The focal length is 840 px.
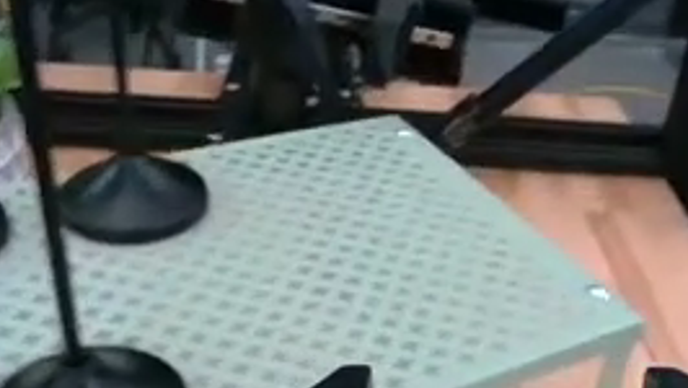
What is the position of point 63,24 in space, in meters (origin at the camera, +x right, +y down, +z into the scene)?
(-1.000, -0.603, 3.183)

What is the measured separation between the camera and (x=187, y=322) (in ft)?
1.107

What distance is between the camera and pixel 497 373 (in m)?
0.319

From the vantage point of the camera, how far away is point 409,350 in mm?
328

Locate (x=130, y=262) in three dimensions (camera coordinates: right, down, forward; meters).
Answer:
(-0.091, 0.030, 0.371)

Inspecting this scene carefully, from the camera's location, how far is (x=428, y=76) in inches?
22.93

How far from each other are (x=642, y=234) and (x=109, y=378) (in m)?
0.518

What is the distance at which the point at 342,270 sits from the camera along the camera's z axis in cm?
37.3

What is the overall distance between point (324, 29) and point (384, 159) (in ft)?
0.404

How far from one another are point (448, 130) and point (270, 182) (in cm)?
33.0

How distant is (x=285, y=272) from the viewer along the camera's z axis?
0.371 m

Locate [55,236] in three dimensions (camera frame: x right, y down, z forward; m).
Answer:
(-0.081, 0.013, 0.247)

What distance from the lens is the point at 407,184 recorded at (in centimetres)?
44.5

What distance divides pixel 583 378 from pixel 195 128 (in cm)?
41.3

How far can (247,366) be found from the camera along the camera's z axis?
0.317 meters

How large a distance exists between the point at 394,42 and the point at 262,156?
0.123 metres

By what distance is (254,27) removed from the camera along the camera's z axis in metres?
0.529

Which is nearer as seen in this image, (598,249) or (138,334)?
(138,334)
